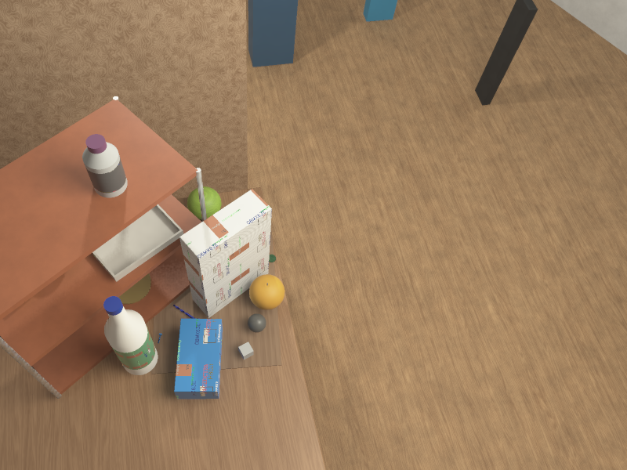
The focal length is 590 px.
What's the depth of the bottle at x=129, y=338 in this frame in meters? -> about 1.10 metres
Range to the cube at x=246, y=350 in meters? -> about 1.30 metres
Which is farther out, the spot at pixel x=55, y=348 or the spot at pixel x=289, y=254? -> the spot at pixel x=289, y=254
